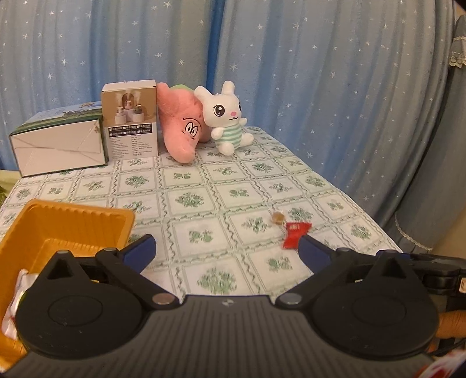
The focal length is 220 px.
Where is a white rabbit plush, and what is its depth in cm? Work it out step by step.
Position in the image: (220, 109)
Edge pixels: (205, 124), (241, 110)
Size in pixels = √((241 - 205)² + (124 - 110)²) = 39 px
Actual size ≈ 10.0 cm
Distance from the camera = focal length × actual size / size in pixels = 220 × 10.0 / 39 = 56.4 cm
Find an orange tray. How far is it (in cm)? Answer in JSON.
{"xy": [46, 227], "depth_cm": 26.9}
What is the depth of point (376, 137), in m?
0.927
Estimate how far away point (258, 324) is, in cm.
4.9
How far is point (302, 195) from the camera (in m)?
0.461
